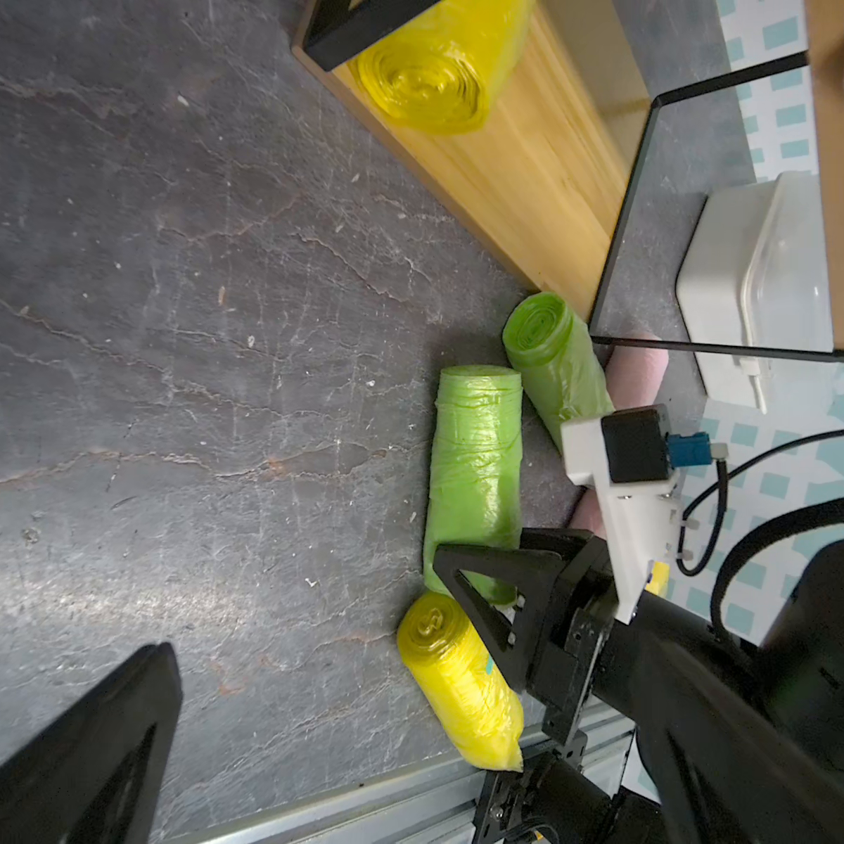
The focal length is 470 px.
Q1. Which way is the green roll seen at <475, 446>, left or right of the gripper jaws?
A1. right

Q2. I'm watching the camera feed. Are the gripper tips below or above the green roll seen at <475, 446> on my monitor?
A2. below

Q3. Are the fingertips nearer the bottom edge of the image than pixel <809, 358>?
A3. yes

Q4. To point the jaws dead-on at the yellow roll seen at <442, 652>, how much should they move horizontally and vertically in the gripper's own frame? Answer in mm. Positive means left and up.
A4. -25, -151

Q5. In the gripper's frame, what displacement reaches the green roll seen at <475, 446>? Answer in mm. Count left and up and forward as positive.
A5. -42, -47, 162

